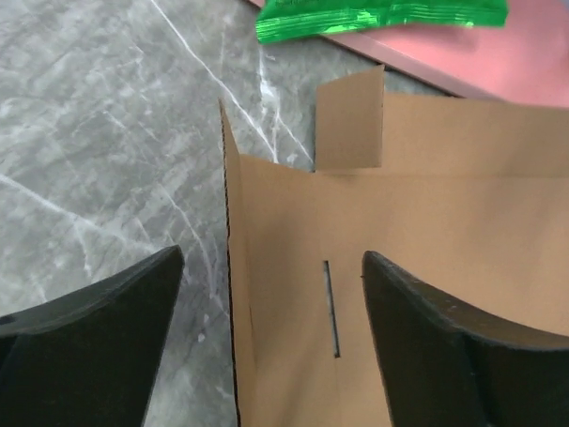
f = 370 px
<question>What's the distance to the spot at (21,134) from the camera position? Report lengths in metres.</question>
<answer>0.211 m</answer>
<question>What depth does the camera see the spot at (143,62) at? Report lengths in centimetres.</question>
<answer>24.8 cm</answer>
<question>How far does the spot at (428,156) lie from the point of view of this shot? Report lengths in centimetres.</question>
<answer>28.4 cm</answer>
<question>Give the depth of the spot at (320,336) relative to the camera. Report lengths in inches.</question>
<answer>8.9 in</answer>
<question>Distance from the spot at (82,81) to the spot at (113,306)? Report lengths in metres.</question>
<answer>0.195 m</answer>
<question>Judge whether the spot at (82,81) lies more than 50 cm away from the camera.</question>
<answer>nope</answer>
